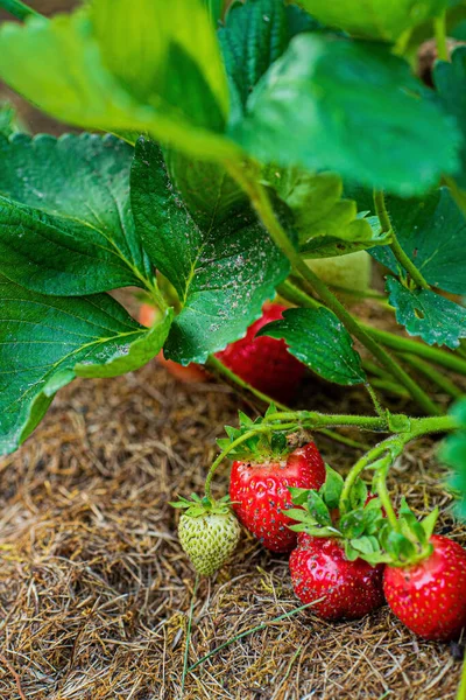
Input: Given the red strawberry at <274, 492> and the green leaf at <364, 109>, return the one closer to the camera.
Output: The green leaf
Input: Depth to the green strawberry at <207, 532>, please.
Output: 0.346 m
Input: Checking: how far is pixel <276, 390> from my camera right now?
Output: 0.434 m
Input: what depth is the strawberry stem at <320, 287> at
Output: 0.334 m
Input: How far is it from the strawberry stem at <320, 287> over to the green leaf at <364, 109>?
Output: 0.080 m
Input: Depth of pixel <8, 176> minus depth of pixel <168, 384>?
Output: -0.124 m
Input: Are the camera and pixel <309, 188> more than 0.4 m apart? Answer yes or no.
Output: No
